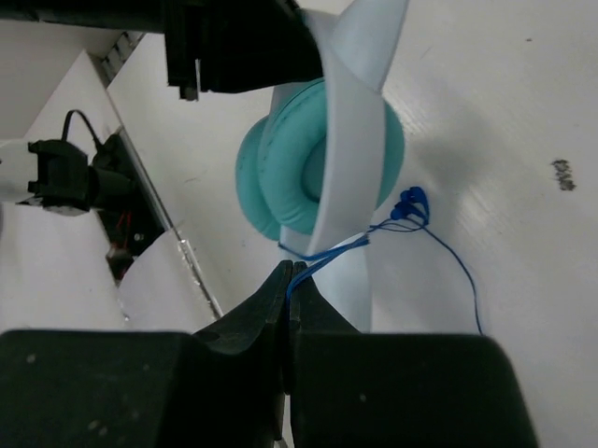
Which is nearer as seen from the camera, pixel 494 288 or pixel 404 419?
pixel 404 419

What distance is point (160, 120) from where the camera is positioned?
54.6 centimetres

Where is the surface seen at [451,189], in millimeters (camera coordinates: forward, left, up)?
(346, -137, 30)

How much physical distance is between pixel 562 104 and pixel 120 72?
620 mm

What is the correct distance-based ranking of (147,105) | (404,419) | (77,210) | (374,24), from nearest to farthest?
(404,419)
(374,24)
(77,210)
(147,105)

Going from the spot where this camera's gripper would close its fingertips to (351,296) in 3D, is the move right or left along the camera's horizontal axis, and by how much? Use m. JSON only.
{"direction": "right", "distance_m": 0.030}

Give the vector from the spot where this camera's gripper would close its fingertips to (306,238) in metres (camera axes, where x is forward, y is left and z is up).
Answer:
(0.062, -0.006, 0.009)

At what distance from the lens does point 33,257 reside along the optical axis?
687mm

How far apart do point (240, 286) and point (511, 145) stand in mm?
331

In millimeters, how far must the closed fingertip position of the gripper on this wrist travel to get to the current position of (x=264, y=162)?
70

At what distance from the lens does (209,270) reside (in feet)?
1.574

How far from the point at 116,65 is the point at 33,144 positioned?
280mm

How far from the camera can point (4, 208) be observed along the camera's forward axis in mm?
752

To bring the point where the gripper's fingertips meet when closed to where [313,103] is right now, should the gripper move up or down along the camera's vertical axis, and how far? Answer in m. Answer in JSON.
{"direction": "up", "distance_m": 0.078}

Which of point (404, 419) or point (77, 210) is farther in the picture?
point (77, 210)

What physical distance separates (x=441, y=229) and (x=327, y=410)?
0.343 metres

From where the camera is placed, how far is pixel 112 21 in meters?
0.170

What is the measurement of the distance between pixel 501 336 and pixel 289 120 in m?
0.269

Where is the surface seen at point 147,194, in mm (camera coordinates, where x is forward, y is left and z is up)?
(538, 236, 40)

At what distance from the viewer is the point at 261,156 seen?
0.657 ft

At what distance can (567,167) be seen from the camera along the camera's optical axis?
304 millimetres

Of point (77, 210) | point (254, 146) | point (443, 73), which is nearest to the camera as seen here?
point (254, 146)

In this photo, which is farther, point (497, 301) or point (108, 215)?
point (108, 215)

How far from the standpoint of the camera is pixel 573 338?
294 millimetres

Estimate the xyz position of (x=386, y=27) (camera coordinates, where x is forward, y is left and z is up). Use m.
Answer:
(0.166, -0.036, 0.089)

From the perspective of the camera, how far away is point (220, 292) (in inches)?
18.48

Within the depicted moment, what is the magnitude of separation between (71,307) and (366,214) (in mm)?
624
